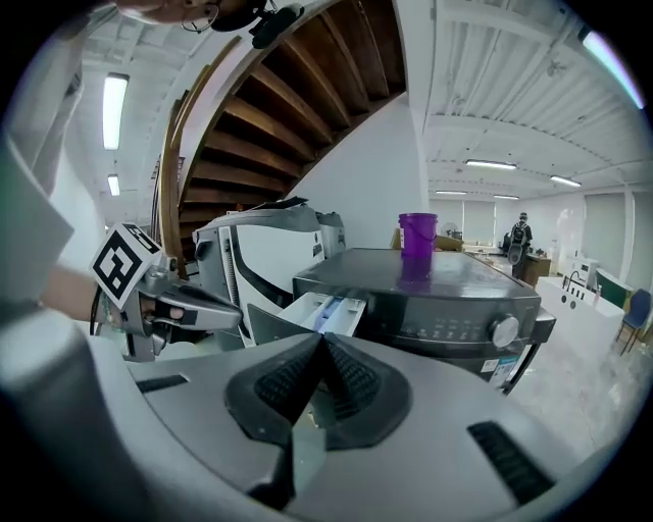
> Give me the depth of the spot at pixel 377,164. (in centimetres) Leave out the unit.
148.0
> Give me the depth of the washing machine at pixel 438,297. (in centimetres) Leave out the unit.
24.7
> Give me the depth of the spot at pixel 242,225. (in centimetres) Leave out the unit.
59.8
> Give me the depth of the spot at pixel 250,238. (in centimetres) Leave out the unit.
60.2
